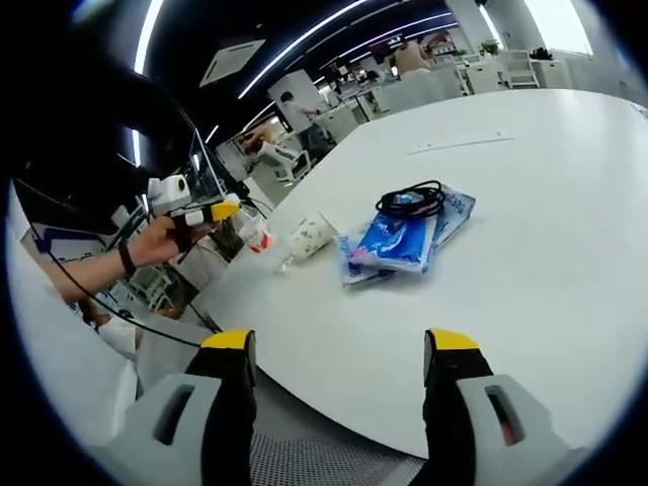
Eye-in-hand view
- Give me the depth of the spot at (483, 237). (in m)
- Around 0.225 m.
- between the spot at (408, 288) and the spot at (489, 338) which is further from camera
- The more distant is the spot at (408, 288).
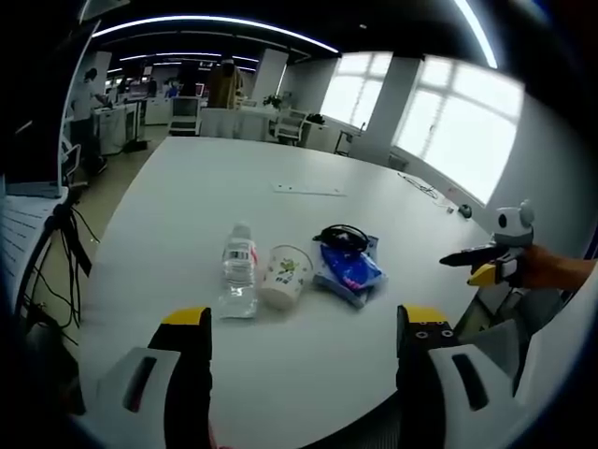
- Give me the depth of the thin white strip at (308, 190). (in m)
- Around 0.655 m.
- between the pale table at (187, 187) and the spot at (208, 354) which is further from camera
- The more distant is the pale table at (187, 187).
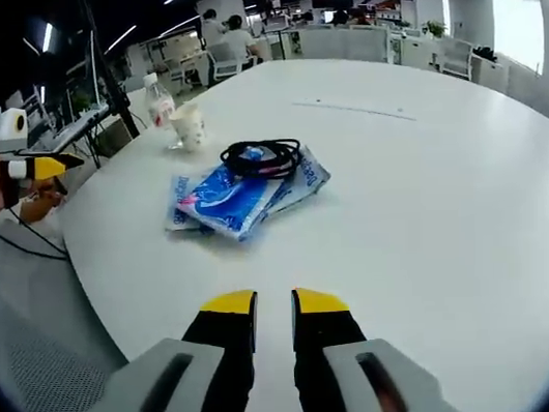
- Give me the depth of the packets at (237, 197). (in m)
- Around 0.259 m.
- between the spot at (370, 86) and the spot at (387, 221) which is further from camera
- The more distant is the spot at (370, 86).
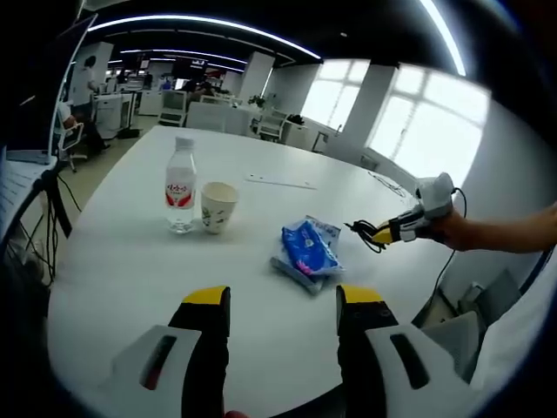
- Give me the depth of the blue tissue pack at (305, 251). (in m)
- Around 0.348 m.
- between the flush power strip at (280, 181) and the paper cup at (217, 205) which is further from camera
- The more distant is the flush power strip.
